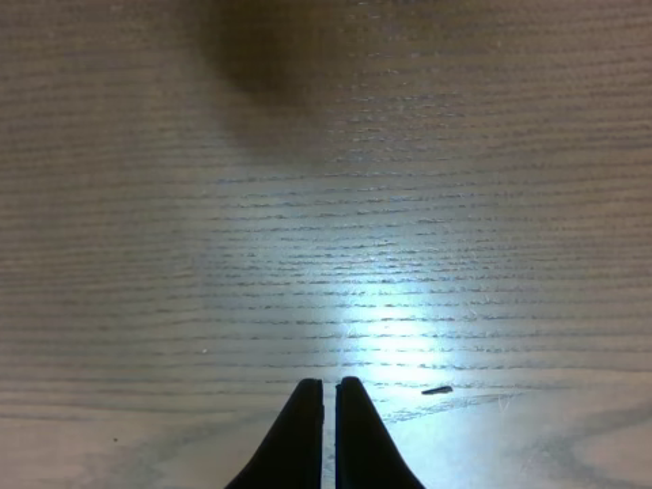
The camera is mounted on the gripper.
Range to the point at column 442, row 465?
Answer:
roughly 8.3 in
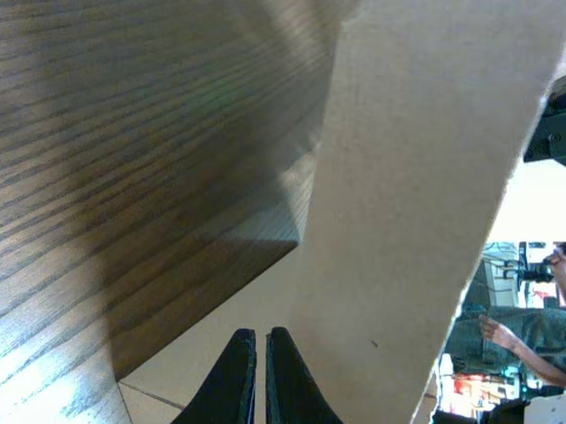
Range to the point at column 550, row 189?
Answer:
roughly 31.1 in
